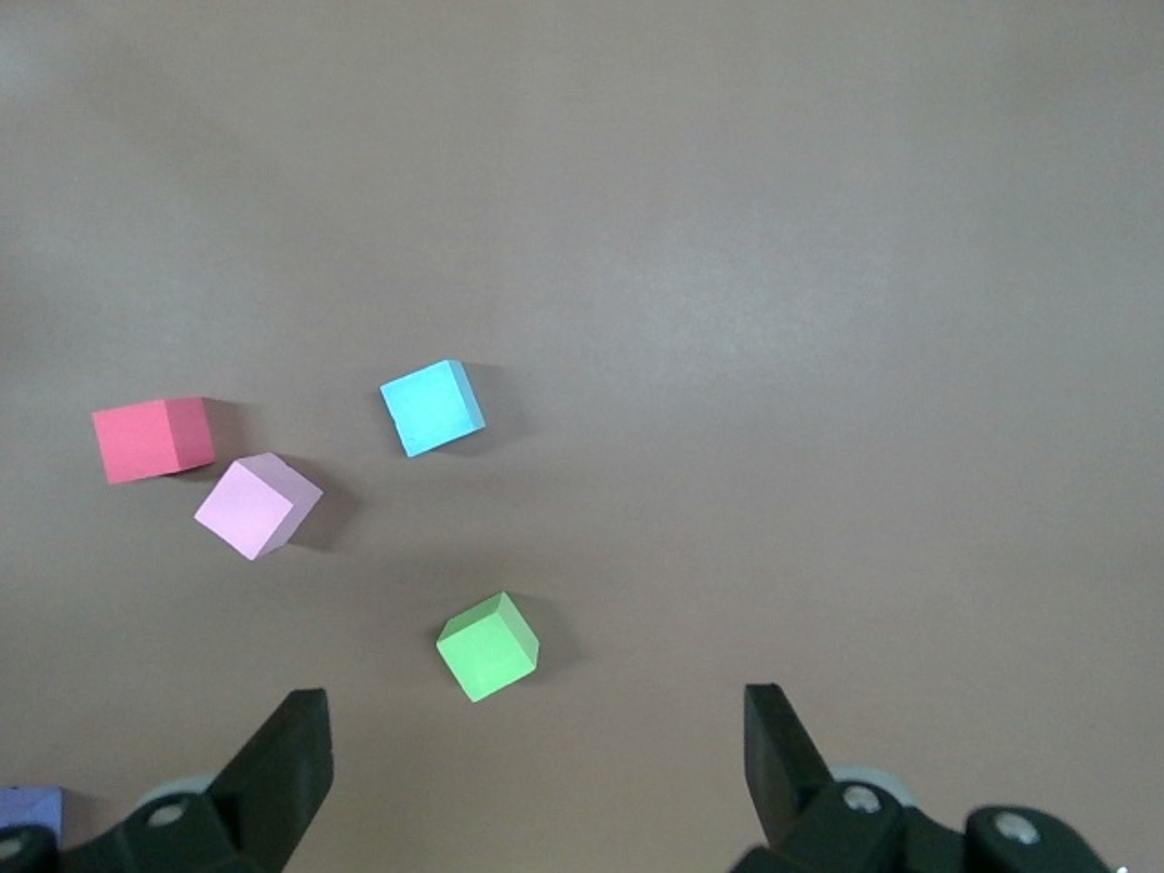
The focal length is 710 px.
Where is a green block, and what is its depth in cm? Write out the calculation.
Location: (488, 646)
Edge pixels: (449, 670), (527, 625)
Apparent span = √((527 - 449)² + (670 - 625)²) = 90 px
Physical span ≈ 7.5 cm
Depth = focal length · physical span / apparent span = 710 · 7.5 / 90 = 59.2 cm
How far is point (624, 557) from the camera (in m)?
0.628
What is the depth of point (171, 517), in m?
0.627
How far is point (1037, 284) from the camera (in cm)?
60.4
